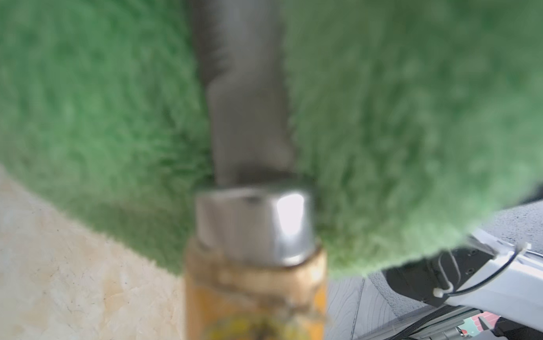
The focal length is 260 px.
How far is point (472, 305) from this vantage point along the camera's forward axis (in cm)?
25.4

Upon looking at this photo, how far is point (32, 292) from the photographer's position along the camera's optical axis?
21.9 centimetres

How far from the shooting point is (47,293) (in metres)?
0.23

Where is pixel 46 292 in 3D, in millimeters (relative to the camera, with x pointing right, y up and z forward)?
(-230, -116, 228)

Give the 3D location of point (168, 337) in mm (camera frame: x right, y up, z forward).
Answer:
(-140, -214, 320)

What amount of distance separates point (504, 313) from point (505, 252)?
6.0 cm

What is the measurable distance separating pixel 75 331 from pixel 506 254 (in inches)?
16.26

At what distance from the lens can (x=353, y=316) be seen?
26.07 inches

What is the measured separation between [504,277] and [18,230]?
0.47 meters

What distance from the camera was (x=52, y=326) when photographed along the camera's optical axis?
0.22 meters

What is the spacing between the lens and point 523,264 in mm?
250

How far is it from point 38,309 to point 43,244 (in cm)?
6.7

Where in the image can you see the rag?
(56,80)

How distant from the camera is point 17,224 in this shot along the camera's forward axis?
0.24 m

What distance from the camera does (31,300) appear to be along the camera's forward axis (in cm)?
21.4

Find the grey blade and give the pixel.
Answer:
(241, 80)
